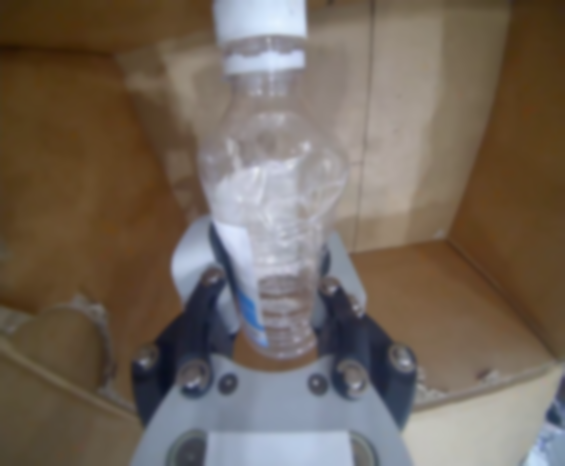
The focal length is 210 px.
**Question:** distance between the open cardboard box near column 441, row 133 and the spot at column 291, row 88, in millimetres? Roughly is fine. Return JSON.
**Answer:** {"estimate_mm": 178}

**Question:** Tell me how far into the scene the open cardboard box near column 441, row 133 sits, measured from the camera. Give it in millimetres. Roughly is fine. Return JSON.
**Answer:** {"estimate_mm": 179}

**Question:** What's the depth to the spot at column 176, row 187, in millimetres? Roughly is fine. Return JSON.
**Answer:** {"estimate_mm": 196}

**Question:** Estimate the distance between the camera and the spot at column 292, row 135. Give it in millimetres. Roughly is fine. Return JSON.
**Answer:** {"estimate_mm": 78}

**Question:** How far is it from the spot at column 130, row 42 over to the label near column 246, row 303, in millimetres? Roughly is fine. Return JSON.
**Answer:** {"estimate_mm": 169}

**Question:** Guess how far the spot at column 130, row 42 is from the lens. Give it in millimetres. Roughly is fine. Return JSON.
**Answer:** {"estimate_mm": 116}

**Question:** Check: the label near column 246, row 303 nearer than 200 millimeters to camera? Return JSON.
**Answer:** {"estimate": true}

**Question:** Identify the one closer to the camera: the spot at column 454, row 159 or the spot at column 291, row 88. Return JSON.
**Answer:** {"estimate": "spot at column 291, row 88"}

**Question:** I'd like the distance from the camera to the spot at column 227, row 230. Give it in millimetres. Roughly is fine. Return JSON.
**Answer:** {"estimate_mm": 92}

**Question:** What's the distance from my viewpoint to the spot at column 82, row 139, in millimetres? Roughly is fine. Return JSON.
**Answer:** {"estimate_mm": 104}

